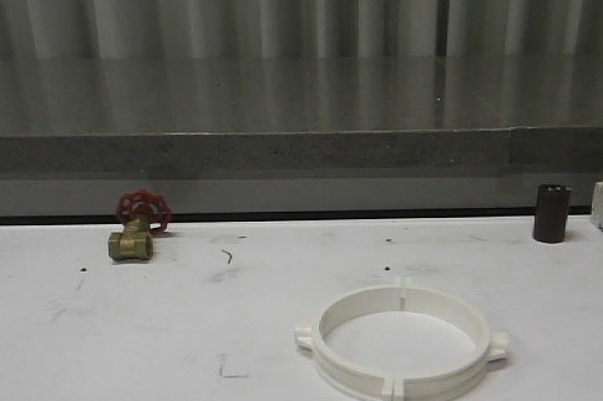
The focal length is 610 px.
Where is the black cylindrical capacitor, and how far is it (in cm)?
(552, 202), 57.4 cm
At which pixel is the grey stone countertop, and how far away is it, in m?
(427, 113), 1.251 m
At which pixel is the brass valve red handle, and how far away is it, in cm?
(146, 212), 59.9 cm
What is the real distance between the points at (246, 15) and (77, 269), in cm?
87.8
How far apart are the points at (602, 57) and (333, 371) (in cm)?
115.4
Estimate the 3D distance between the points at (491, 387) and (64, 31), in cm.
118.2
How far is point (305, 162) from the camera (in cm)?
62.8
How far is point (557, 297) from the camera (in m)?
0.496
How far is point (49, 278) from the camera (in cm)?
54.3
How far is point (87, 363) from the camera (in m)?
0.421
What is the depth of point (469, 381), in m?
0.384
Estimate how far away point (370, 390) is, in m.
0.374
